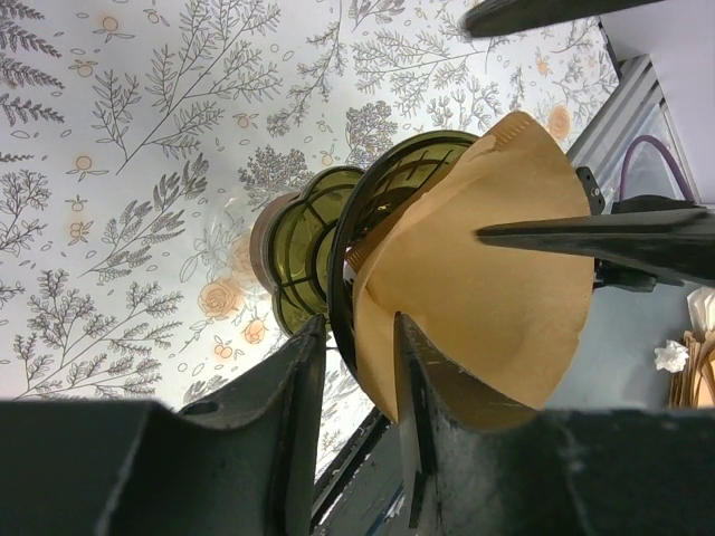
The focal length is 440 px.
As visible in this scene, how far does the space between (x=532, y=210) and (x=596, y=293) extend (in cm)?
49.1

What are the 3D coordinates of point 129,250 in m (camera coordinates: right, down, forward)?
(-0.156, -0.012, 0.289)

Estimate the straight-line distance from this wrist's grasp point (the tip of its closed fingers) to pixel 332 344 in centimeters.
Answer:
23.4

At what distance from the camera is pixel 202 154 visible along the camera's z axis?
1.009 feet

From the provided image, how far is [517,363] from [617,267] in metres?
0.305

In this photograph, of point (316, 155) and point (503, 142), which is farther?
point (316, 155)

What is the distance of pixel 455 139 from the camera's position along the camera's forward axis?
6.19 inches

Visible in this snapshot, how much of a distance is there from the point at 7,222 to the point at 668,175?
0.790 metres

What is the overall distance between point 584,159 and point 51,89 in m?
0.537

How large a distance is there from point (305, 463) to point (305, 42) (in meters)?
0.326

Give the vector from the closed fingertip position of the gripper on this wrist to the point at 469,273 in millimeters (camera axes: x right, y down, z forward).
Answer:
(42, -18, 15)

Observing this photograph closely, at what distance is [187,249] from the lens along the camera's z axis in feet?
1.012

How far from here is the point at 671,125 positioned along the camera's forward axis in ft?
2.082

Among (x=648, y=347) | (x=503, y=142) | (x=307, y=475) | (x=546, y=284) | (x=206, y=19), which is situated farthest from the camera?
(x=648, y=347)

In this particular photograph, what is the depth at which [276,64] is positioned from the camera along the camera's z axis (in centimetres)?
32.8

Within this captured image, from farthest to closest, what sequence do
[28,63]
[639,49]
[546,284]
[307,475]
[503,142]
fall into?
1. [639,49]
2. [28,63]
3. [546,284]
4. [503,142]
5. [307,475]

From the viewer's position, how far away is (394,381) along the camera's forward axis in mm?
143

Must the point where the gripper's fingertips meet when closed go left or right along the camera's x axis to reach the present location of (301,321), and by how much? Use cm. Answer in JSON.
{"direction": "left", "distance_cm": 2.8}

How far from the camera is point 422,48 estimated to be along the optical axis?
396 millimetres

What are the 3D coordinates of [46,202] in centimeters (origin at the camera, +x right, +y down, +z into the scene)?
(-19.3, -4.1, 26.3)

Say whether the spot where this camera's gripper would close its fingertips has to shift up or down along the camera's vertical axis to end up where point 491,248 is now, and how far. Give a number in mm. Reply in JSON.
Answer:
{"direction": "up", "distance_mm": 27}

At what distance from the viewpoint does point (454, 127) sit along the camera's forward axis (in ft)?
1.395

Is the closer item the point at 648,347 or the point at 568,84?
the point at 568,84

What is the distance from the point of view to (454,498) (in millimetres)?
60

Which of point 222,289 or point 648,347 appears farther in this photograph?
point 648,347

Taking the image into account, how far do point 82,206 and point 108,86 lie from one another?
3.05 inches

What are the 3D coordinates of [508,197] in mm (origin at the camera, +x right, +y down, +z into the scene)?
(51, -25, 154)
